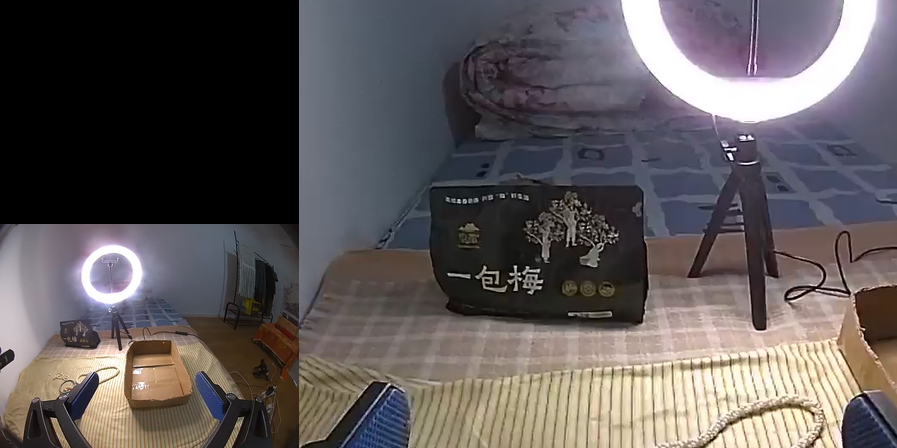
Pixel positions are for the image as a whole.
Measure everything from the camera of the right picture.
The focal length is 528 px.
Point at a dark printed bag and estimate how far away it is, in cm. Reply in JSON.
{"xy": [540, 259], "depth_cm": 54.2}
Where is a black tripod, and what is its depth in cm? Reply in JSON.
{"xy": [747, 194], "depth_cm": 53.6}
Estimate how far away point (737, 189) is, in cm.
55.6
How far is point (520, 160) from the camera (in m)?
1.111
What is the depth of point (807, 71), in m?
0.482
